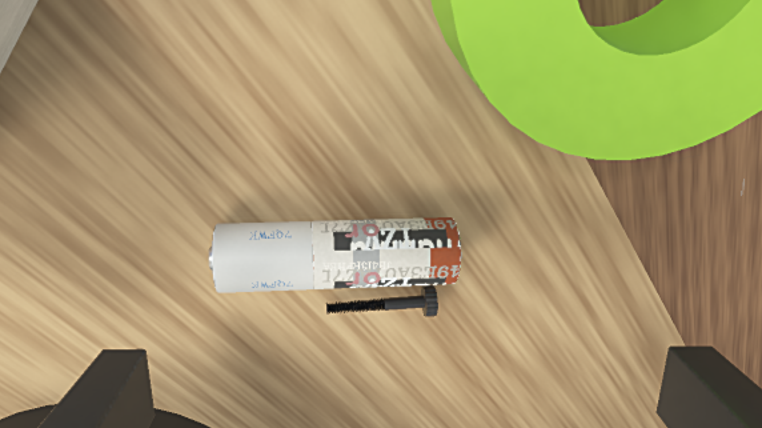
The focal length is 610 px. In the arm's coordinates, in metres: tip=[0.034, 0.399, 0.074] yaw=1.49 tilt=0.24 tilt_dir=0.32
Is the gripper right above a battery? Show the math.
Battery: at (335, 254)
Going straight down, the gripper lands at: (384, 286)
Gap right in the picture ≈ -0.011 m
Gap up in the picture ≈ 0.010 m
Picture right, in the arm's axes = (cos(yaw), sin(yaw)) = (cos(1.49), sin(1.49)) = (0.081, 0.997)
Picture up, in the arm's axes = (-sin(yaw), cos(yaw)) = (-0.997, 0.081)
Move = gap right × picture right + gap up × picture up = -0.011 × (0.081, 0.997) + 0.010 × (-0.997, 0.081) = (-0.011, -0.010) m
Target = tip + move = (0.034, 0.399) + (-0.011, -0.010) = (0.023, 0.389) m
Length of the move = √((-0.011)² + (-0.010)²) = 0.015 m
Lined up (within 0.02 m)? 0.015 < 0.02, so yes
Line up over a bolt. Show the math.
Bolt: at (392, 303)
Going straight down, the gripper lands at: (384, 286)
Gap right in the picture ≈ 0.003 m
Gap up in the picture ≈ -0.010 m
Picture right, in the arm's axes = (cos(yaw), sin(yaw)) = (cos(1.49), sin(1.49)) = (0.081, 0.997)
Picture up, in the arm's axes = (-sin(yaw), cos(yaw)) = (-0.997, 0.081)
Move = gap right × picture right + gap up × picture up = 0.003 × (0.081, 0.997) + (-0.010) × (-0.997, 0.081) = (0.010, 0.002) m
Target = tip + move = (0.034, 0.399) + (0.010, 0.002) = (0.044, 0.401) m
Length of the move = √(0.010² + 0.002²) = 0.010 m
Lined up to begin with (within 0.02 m)? 0.010 < 0.02, so yes
